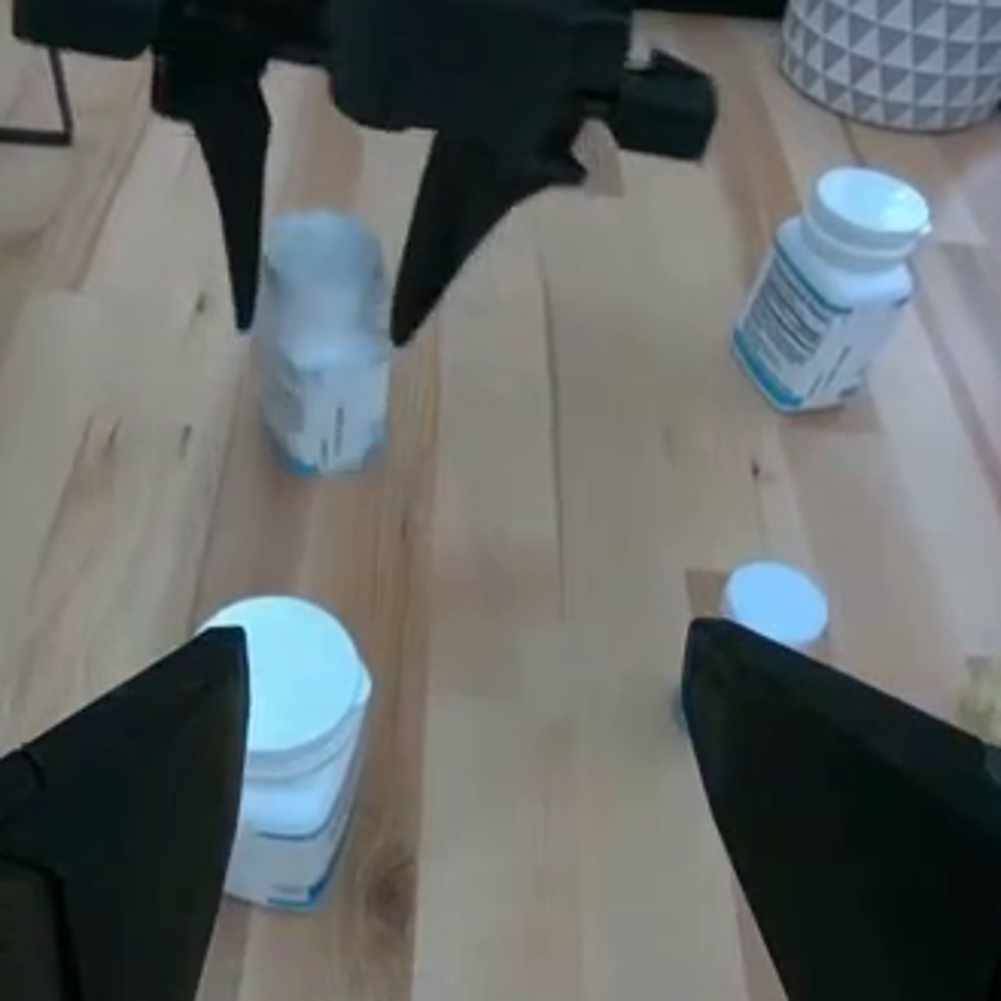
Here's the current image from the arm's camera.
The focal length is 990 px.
Is the horizontal gap from the white bottle at pixel column 835, row 278 to the right edge bigger than half the image width?
Answer: no
In an unmirrored copy of the camera image, which side of the white bottle at pixel column 835, row 278 would the small white-capped medicine bottle at pixel column 308, row 667 appear on: right or left?
Answer: left
For the white bottle at pixel column 835, row 278 and the small white-capped medicine bottle at pixel column 308, row 667 to be equally far from the camera by moving only the white bottle at pixel column 835, row 278, should the white bottle at pixel column 835, row 278 go toward the camera or away from the camera?
Answer: toward the camera
If the photo is rotated 90 degrees clockwise, which ends up farther left: the small white-capped medicine bottle at pixel column 308, row 667 or the white bottle at pixel column 835, row 278?
Answer: the small white-capped medicine bottle
